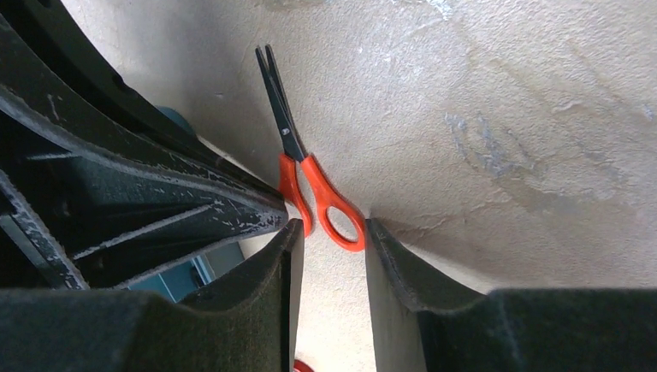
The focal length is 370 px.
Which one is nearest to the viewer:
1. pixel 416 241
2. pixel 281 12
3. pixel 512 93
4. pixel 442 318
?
pixel 442 318

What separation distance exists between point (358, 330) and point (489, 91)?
15.2 cm

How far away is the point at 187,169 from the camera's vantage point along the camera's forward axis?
129mm

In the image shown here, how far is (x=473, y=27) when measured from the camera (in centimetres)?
9.2

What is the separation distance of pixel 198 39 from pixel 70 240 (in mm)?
89

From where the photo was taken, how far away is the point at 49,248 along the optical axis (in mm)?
115

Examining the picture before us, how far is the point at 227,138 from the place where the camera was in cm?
17.8

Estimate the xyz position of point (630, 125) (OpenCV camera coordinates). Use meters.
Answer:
(0.070, -0.014, 0.084)

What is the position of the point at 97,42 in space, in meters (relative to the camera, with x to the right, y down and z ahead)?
(-0.124, -0.077, 0.200)

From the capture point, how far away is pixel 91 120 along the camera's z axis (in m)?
0.105

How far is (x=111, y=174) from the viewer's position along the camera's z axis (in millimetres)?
122

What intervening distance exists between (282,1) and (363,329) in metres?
0.163

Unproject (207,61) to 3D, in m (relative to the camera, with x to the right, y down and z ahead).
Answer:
(-0.051, -0.053, 0.157)

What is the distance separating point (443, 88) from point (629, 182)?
2.06 inches

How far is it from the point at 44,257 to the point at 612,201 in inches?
6.52

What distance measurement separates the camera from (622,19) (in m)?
0.075

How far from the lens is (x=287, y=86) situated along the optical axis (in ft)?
0.456

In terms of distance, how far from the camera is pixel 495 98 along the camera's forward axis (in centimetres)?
9.8

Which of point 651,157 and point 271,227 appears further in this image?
point 271,227

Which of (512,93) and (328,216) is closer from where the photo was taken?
(512,93)

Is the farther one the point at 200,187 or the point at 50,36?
the point at 200,187

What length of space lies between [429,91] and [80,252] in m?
0.122

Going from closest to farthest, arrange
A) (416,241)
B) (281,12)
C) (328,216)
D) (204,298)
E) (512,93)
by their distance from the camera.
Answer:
(204,298) < (512,93) < (281,12) < (416,241) < (328,216)
